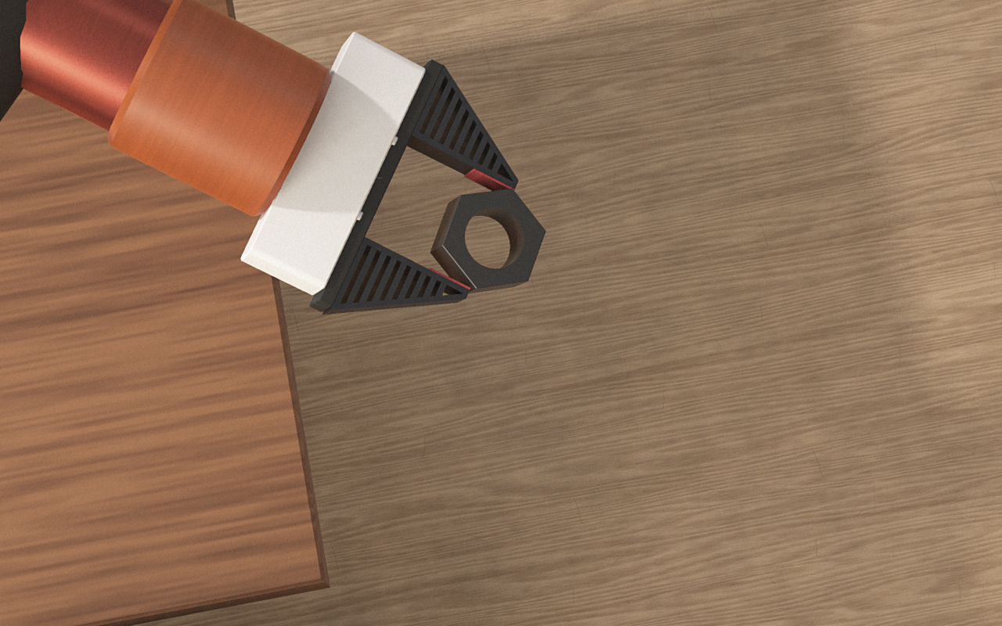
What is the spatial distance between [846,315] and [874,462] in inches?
5.46

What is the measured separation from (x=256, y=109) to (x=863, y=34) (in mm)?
1192

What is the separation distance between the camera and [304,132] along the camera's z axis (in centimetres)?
71.2

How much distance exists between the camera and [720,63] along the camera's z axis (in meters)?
1.789

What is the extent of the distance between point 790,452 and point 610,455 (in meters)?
0.164

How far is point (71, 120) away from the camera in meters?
1.059

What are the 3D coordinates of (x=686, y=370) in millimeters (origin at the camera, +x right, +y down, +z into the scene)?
(171, 53, 1712)

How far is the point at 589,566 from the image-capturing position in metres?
1.667

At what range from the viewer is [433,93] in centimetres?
75.3

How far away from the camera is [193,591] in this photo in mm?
991

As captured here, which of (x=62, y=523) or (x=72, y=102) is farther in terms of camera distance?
(x=62, y=523)

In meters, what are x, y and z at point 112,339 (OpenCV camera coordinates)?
(-0.214, 0.014, 1.026)

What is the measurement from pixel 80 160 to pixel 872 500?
0.888 m

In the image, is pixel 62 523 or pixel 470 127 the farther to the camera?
pixel 62 523

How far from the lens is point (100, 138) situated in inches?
41.59

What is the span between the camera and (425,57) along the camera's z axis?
1.793 metres

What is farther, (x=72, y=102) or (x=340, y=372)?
(x=340, y=372)

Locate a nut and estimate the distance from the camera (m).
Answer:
(515, 226), 0.762 m
